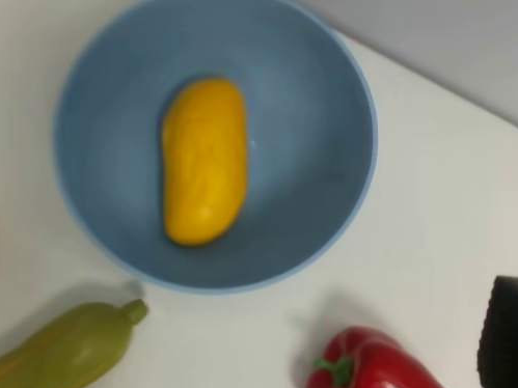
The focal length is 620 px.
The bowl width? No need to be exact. 187 mm
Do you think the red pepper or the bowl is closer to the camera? the red pepper
